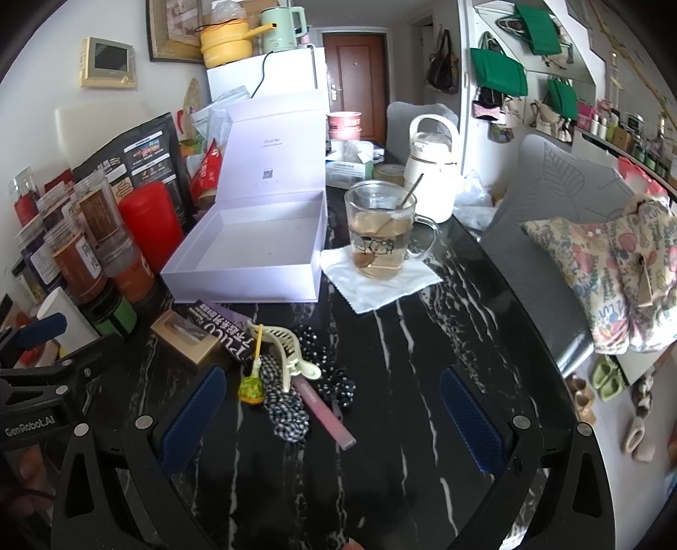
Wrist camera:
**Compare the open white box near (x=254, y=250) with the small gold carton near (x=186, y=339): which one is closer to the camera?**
the small gold carton

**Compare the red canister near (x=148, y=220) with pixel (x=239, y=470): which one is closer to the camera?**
pixel (x=239, y=470)

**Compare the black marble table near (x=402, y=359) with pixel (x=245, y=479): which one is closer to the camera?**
pixel (x=245, y=479)

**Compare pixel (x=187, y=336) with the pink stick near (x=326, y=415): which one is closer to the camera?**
the pink stick near (x=326, y=415)

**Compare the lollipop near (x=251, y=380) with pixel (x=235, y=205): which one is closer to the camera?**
the lollipop near (x=251, y=380)

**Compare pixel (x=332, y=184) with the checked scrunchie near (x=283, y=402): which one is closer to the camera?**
the checked scrunchie near (x=283, y=402)

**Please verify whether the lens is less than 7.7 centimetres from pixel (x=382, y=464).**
no

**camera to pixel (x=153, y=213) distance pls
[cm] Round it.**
about 34 centimetres

